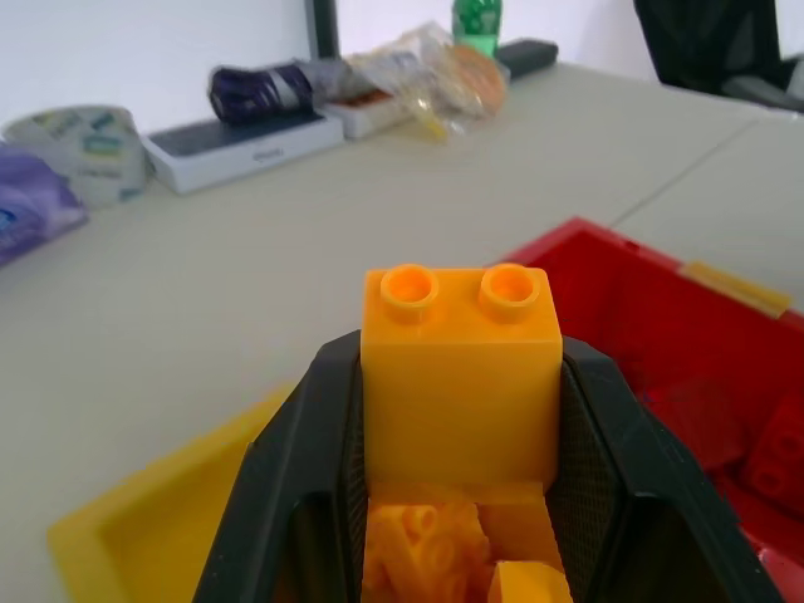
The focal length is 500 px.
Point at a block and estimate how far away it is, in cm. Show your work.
Location: (461, 342)
Edges: (458, 269), (464, 483)
Size in pixels = sqrt((464 - 458)^2 + (483 - 269)^2) = 214 px
Actual size: about 3.5 cm
Distance from the camera = focal length * actual size / size in pixels = 500 * 3.5 / 214 = 8.2 cm
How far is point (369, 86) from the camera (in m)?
0.532
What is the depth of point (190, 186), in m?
0.435
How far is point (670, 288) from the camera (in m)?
0.215
